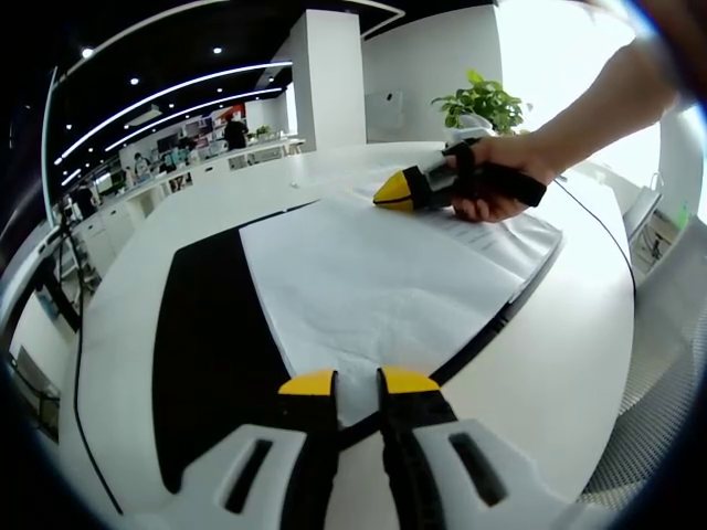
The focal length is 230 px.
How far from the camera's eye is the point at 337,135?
2610 millimetres

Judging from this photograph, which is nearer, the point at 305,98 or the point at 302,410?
the point at 302,410

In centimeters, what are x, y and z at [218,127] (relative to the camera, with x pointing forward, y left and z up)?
(371.9, 298.6, 296.4)

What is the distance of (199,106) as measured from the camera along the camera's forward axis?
4135 millimetres

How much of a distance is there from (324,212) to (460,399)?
273 mm

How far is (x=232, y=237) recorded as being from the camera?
0.285 meters

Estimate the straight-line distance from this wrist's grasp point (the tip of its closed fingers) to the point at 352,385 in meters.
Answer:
0.010

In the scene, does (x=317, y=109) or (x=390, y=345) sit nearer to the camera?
(x=390, y=345)

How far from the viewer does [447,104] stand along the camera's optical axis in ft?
2.371

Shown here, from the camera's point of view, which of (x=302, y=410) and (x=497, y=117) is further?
(x=497, y=117)

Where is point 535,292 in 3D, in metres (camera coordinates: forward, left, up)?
(0.164, -0.161, -0.025)

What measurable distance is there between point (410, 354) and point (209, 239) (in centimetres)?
31.1

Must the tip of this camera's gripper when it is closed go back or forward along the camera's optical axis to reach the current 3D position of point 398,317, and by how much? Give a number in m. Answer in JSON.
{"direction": "forward", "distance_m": 0.037}

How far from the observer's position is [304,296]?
179 millimetres

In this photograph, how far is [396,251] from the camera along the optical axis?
0.214 metres

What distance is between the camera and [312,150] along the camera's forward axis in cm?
264.7

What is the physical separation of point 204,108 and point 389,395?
7.340 meters

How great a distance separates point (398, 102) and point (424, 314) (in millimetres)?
3437

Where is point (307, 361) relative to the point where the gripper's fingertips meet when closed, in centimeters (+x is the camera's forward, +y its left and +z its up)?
(1.5, 3.3, 0.0)

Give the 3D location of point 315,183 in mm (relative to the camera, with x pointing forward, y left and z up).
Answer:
(470, 88, 172)

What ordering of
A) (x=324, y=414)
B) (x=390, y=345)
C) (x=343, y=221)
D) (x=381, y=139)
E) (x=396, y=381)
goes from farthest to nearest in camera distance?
(x=381, y=139), (x=343, y=221), (x=390, y=345), (x=396, y=381), (x=324, y=414)

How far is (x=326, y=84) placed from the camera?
2.164 meters

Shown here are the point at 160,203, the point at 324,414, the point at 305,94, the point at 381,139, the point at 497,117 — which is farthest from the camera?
the point at 381,139

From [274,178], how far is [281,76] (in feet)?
21.758

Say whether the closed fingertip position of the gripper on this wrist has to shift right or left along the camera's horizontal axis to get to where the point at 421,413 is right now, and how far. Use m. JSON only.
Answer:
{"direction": "right", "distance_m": 0.020}

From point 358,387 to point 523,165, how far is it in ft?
0.861

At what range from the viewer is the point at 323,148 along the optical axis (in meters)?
2.603
